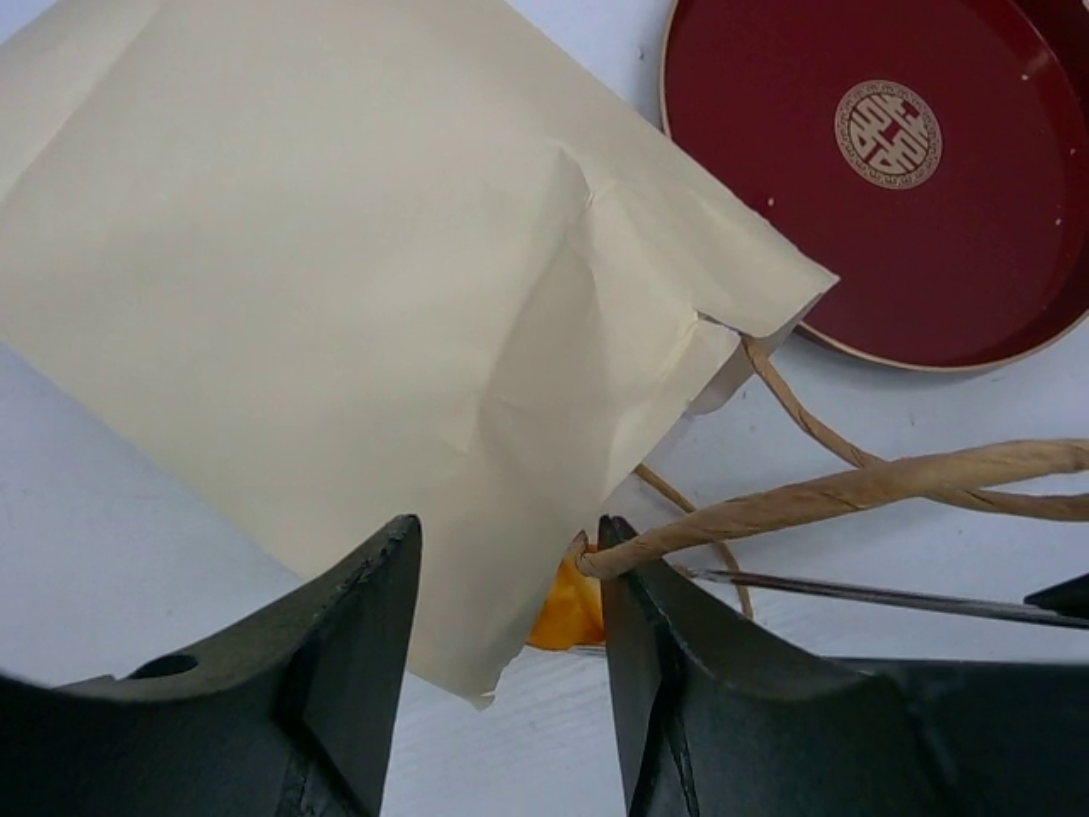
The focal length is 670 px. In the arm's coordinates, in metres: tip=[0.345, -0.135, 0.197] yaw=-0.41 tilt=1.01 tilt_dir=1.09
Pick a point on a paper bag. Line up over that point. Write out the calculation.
Paper bag: at (353, 254)
Going straight down, the gripper lands at: (508, 523)
Error right in the image ≈ -0.046 m
Error up in the image ≈ 0.076 m
Image right, in the arm's axes = (cos(yaw), sin(yaw)) = (cos(-0.41), sin(-0.41)) = (0.917, -0.399)
Image up, in the arm's axes = (-sin(yaw), cos(yaw)) = (0.399, 0.917)
Move = error right × image right + error up × image up = -0.046 × (0.917, -0.399) + 0.076 × (0.399, 0.917) = (-0.012, 0.088) m
Goal = tip + move = (0.345, -0.135) + (-0.012, 0.088) = (0.333, -0.047) m
Distance to move = √((-0.012)² + 0.088²) = 0.089 m
Lined up to begin with (within 0.02 m)? 0.089 ≥ 0.02, so no
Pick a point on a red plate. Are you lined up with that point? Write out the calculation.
Red plate: at (906, 135)
Going straight down, the gripper lands at: (508, 523)
Error right in the image ≈ 0.244 m
Error up in the image ≈ 0.229 m
Image right, in the arm's axes = (cos(yaw), sin(yaw)) = (cos(-0.41), sin(-0.41)) = (0.917, -0.399)
Image up, in the arm's axes = (-sin(yaw), cos(yaw)) = (0.399, 0.917)
Move = error right × image right + error up × image up = 0.244 × (0.917, -0.399) + 0.229 × (0.399, 0.917) = (0.315, 0.113) m
Goal = tip + move = (0.345, -0.135) + (0.315, 0.113) = (0.660, -0.022) m
Distance to move = √(0.315² + 0.113²) = 0.335 m
Lined up (within 0.02 m)? 0.335 ≥ 0.02, so no
